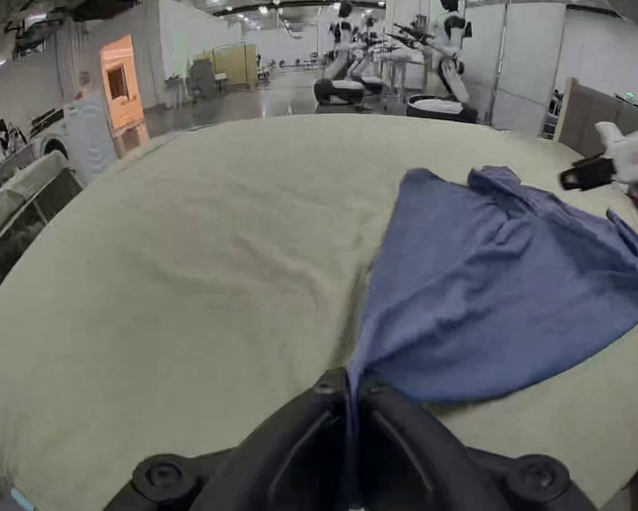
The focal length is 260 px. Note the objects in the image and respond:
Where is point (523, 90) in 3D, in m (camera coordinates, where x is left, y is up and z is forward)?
(-2.206, 1.873, 1.894)

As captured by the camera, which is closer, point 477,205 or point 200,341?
point 200,341

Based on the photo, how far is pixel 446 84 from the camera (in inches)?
79.31

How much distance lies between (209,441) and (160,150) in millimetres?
875

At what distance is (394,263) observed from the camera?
0.26m

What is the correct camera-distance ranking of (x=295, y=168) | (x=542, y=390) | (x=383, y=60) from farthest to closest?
(x=383, y=60)
(x=295, y=168)
(x=542, y=390)

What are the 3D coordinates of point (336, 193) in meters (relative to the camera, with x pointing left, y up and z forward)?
(-0.028, 0.098, 0.409)

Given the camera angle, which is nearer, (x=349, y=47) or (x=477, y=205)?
(x=477, y=205)

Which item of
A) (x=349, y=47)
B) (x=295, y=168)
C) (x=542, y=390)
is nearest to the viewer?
(x=542, y=390)

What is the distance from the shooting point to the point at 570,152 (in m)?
0.75

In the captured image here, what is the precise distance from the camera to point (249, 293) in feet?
0.86

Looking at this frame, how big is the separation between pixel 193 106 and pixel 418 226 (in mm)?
6355

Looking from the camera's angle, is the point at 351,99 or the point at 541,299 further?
the point at 351,99

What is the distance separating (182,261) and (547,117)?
3.17 metres

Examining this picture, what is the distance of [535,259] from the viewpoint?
0.798ft

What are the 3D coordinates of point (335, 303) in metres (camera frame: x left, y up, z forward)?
(-0.015, -0.046, 0.246)

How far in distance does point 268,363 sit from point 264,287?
0.281 ft

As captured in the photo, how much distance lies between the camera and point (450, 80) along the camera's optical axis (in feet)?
6.36

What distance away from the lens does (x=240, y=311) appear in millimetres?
247

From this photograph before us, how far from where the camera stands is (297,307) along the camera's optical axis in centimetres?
24.6

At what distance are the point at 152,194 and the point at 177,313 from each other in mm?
358

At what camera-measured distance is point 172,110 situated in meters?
4.98

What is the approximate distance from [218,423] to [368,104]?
3.96m
